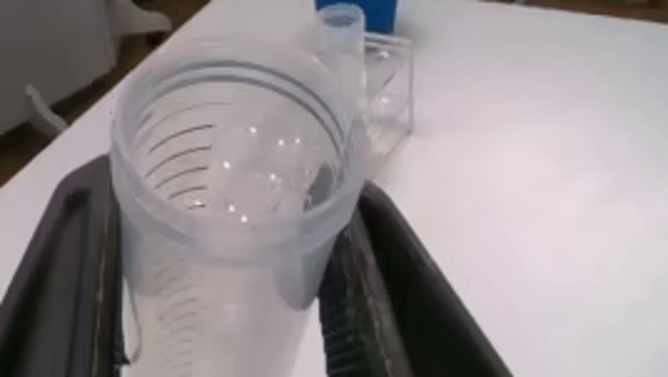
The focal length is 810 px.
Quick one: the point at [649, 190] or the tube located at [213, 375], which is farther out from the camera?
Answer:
The more distant is the point at [649, 190].
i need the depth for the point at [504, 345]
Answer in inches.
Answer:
18.2 inches.
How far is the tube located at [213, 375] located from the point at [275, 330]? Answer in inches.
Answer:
It's about 0.5 inches.
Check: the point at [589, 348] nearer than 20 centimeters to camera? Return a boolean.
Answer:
false
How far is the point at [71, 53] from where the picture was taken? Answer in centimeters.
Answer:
180.1 centimeters.
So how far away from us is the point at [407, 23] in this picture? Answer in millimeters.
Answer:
About 725 millimeters.
